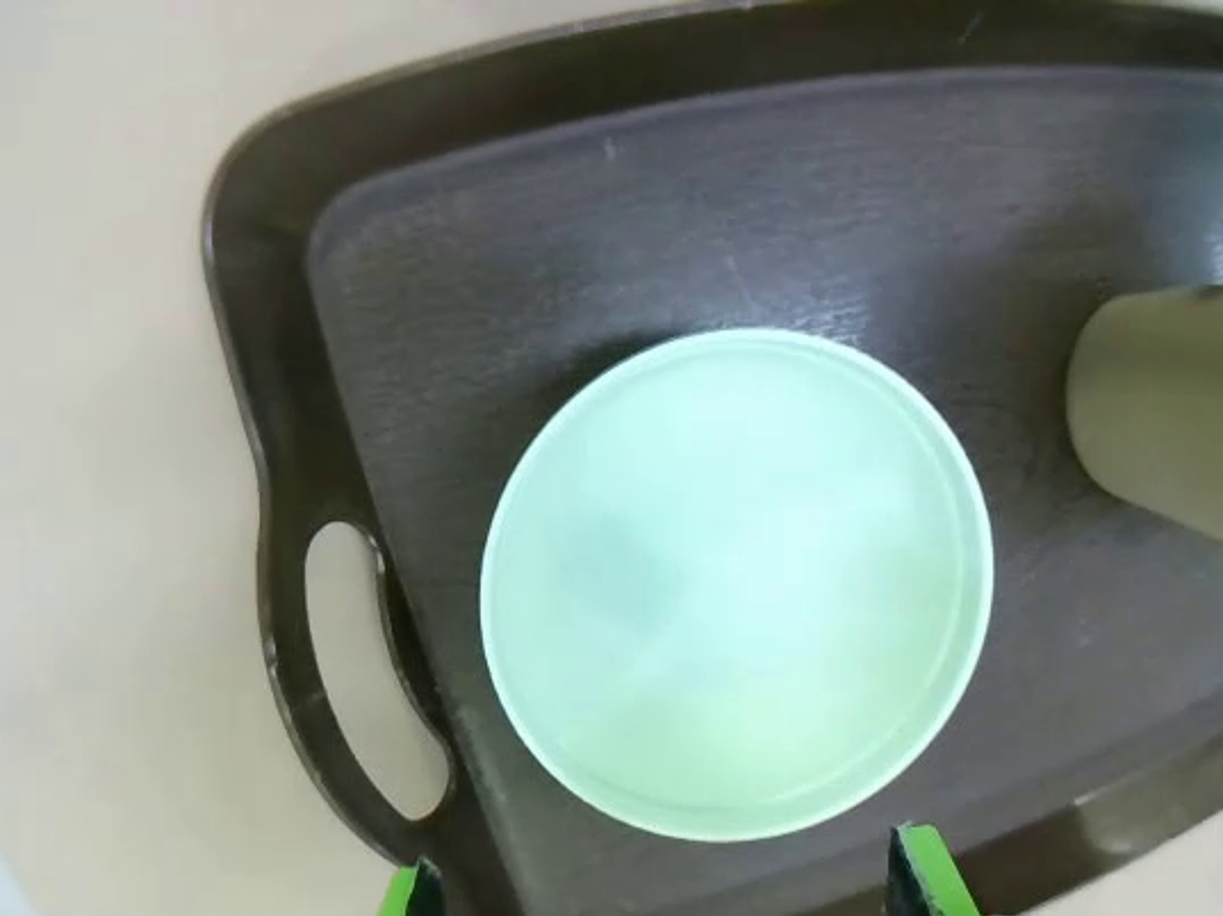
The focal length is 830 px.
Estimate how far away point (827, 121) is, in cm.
20.3
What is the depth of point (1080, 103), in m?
0.22
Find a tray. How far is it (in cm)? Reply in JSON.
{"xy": [914, 183], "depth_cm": 21.2}
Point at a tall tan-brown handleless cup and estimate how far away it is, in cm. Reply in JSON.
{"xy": [1217, 399], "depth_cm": 16.5}
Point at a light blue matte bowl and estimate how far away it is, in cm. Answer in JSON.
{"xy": [736, 568], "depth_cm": 21.5}
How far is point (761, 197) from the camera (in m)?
0.20
